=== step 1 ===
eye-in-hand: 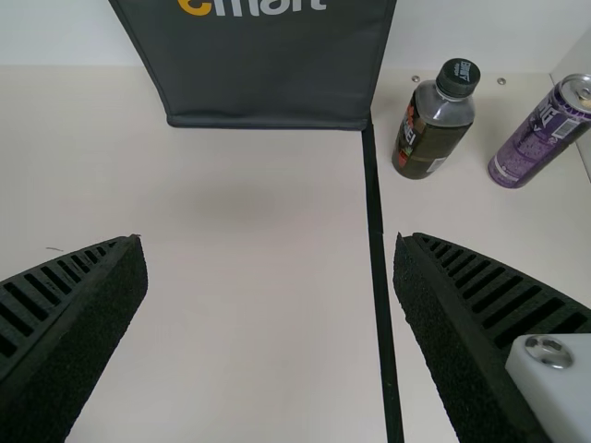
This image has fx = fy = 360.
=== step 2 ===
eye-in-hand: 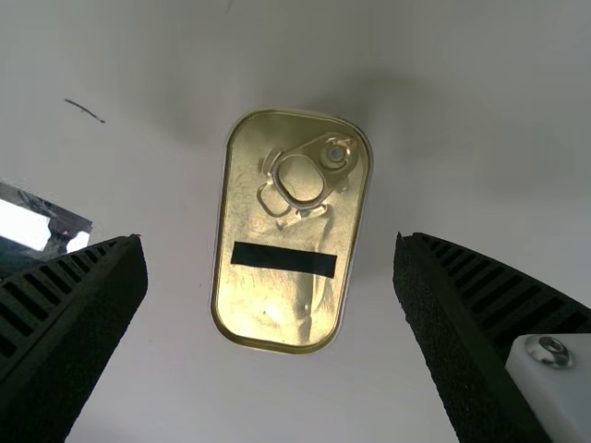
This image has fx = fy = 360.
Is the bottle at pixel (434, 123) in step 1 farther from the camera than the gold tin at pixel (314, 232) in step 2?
Yes

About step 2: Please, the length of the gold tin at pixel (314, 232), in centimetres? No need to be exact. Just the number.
10

